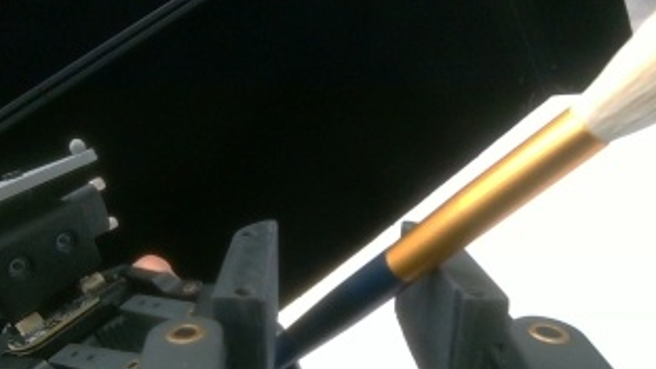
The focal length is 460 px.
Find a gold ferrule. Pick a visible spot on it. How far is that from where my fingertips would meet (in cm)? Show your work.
Where the fingertips would meet: at (332, 254), depth ≈ 11.2 cm
Gold ferrule: at (562, 144), depth ≈ 6.2 cm
Forward = object depth - fingertip depth = 6.2 - 11.2 = -5.0 cm
Right of the fingertips ≈ 2.7 cm
Down from the fingertips ≈ -1.8 cm
Total distance = sqrt(forward^2 + right^2 + down^2) = sqrt((-5.0)^2 + 2.7^2 + (-1.8)^2) = 6.0 cm
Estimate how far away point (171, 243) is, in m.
0.99
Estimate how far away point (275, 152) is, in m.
1.01
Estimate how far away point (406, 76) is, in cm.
107.4
